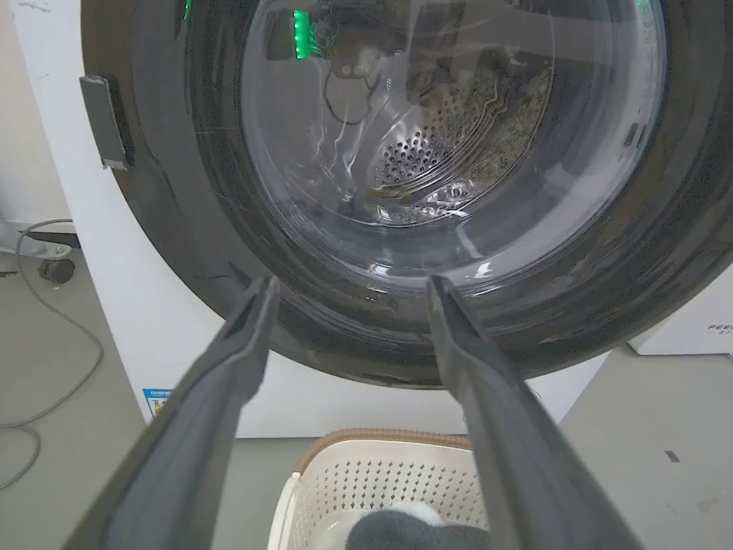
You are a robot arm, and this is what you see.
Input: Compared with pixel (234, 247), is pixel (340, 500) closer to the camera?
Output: No.
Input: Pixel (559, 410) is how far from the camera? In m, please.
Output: 0.560 m.
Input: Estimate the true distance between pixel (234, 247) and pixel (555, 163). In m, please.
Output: 0.312 m.
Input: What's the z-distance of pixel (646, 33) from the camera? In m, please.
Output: 0.282 m.
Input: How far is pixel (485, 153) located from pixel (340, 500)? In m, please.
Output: 0.442 m.
